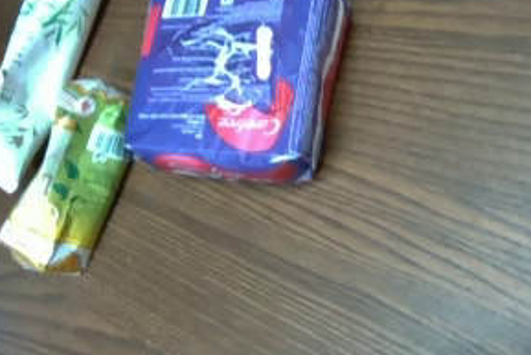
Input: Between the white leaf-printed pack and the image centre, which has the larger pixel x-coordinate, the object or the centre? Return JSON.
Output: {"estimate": "the centre"}
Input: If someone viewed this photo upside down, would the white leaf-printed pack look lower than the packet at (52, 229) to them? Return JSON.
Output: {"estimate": "yes"}
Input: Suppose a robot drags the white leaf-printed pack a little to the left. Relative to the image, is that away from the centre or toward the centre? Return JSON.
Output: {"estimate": "away from the centre"}
